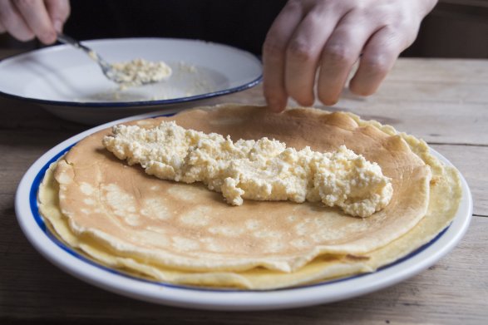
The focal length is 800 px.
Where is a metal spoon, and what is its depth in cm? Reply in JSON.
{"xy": [100, 61], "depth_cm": 72.7}
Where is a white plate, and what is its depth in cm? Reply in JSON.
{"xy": [218, 297], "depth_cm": 37.6}
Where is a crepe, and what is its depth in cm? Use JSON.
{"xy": [252, 228], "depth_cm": 44.0}
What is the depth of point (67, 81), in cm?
71.1
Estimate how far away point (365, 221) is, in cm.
44.5
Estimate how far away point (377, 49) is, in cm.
54.6
